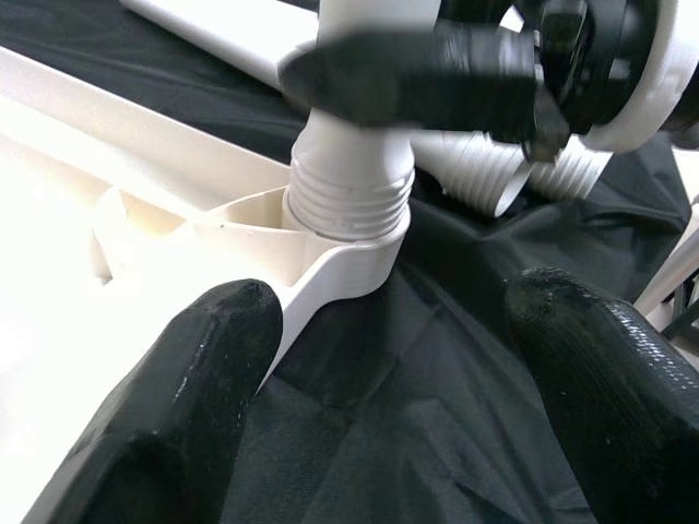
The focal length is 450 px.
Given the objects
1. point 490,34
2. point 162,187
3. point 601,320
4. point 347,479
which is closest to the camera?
point 601,320

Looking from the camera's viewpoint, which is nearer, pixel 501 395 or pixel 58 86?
pixel 501 395

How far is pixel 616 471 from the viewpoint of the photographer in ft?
0.211

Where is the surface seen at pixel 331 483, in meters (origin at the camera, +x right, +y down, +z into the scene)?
(-0.008, 0.077, 0.154)

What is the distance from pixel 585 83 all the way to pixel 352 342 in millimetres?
133

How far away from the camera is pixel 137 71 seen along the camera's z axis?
30.8 cm

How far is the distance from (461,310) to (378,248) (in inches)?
2.35

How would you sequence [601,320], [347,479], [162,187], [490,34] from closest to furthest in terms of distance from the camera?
[601,320] < [490,34] < [347,479] < [162,187]

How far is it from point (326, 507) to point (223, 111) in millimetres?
242

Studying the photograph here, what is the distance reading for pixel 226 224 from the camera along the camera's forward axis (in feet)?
0.588

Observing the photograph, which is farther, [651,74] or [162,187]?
[162,187]

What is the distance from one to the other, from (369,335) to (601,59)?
13.6cm

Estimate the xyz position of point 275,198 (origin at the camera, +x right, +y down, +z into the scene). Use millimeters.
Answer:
(-33, -27, 188)

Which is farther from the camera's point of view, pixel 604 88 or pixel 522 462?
pixel 522 462

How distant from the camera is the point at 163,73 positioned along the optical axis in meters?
0.310

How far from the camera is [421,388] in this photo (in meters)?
0.186

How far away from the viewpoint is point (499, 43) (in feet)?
0.380

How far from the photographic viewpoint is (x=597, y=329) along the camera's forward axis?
0.069 m

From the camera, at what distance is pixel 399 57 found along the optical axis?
114 millimetres

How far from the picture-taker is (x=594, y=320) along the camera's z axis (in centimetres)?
7.0

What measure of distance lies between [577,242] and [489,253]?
2.72 inches

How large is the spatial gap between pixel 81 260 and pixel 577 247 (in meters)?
0.260

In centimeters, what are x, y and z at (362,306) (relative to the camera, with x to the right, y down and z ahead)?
(0.4, 2.1, 21.6)
